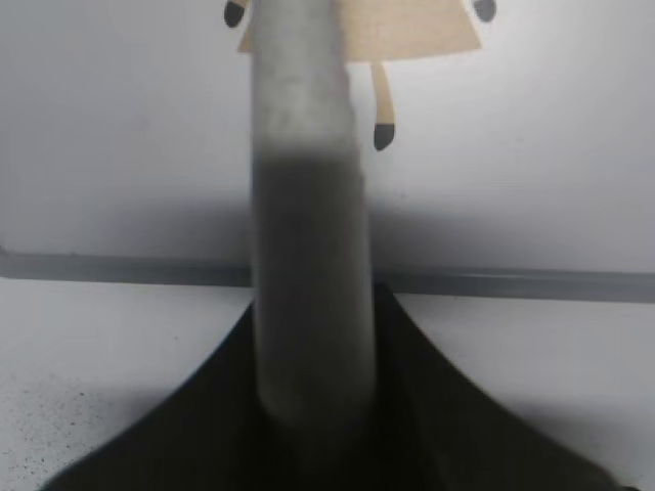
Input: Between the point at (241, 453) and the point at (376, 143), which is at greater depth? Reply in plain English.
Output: I'd go with the point at (376, 143).
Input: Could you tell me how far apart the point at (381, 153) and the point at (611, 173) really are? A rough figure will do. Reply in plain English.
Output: About 5 centimeters, straight-line.
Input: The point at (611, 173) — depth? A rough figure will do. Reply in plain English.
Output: Looks like 12 centimeters.
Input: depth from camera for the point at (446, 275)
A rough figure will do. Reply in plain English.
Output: That's 13 centimeters.
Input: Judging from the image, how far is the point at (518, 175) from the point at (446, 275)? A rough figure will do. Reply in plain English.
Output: Straight line: 3 centimeters.
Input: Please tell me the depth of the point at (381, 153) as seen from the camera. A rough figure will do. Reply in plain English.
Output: That's 13 centimeters.
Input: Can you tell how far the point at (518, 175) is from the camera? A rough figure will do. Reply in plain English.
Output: That's 12 centimeters.
